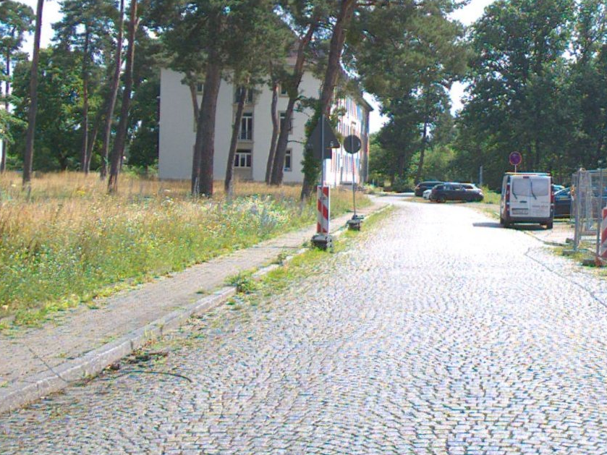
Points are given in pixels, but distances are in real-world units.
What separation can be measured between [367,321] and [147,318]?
7.82ft

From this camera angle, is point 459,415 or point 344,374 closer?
point 459,415

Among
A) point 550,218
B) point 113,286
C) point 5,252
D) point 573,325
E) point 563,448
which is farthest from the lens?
point 550,218

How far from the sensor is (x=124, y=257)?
17.3 m

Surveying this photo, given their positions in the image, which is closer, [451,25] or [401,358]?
[401,358]

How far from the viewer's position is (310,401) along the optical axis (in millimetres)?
8110

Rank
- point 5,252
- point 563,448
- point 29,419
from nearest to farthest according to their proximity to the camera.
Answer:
point 563,448 < point 29,419 < point 5,252

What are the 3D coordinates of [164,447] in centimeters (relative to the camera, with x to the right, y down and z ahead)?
(-79, 120, 691)

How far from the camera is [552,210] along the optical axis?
42900 mm

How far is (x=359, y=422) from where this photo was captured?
740 centimetres

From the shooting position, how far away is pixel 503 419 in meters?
7.47

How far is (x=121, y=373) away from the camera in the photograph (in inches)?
366

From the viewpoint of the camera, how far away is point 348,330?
1228cm

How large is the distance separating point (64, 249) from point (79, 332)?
15.2 ft

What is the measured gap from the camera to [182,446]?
22.8 ft

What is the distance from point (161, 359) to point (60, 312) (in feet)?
9.73

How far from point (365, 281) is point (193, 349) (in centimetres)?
749

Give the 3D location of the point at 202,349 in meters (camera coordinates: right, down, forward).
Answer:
(-0.93, 1.07, 11.10)

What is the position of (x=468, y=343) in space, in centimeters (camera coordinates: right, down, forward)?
(154, 104, 1093)

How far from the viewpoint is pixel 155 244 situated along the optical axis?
1886 cm

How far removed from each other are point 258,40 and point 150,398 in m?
42.2

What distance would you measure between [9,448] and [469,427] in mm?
2722

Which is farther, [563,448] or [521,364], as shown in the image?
[521,364]
